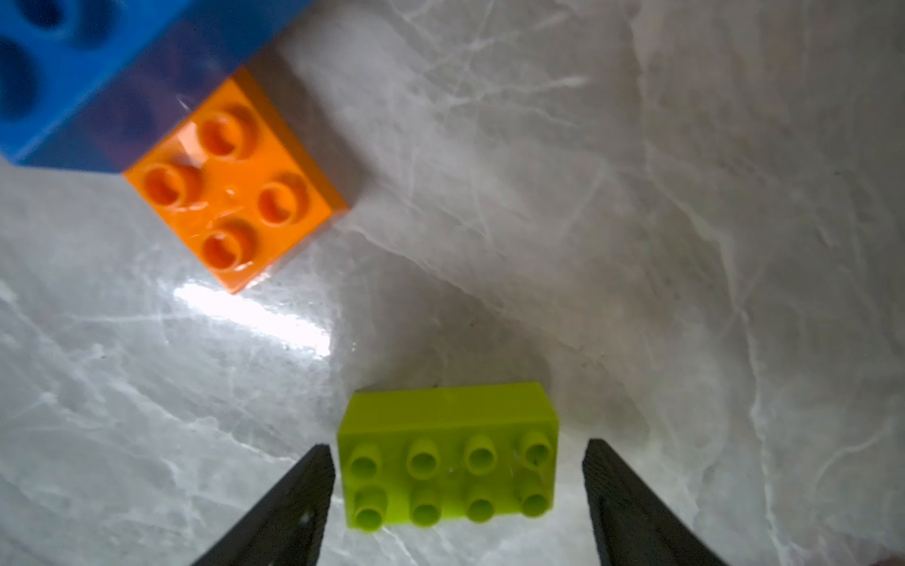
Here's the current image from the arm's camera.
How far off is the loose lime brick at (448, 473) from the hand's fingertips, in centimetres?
0.4 centimetres
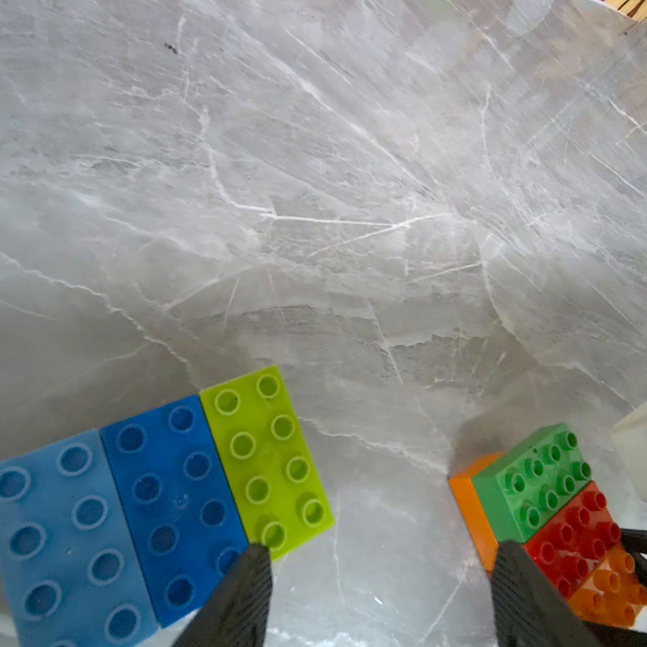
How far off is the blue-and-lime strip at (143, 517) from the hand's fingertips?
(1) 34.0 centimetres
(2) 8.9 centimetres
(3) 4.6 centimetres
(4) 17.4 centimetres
(2)
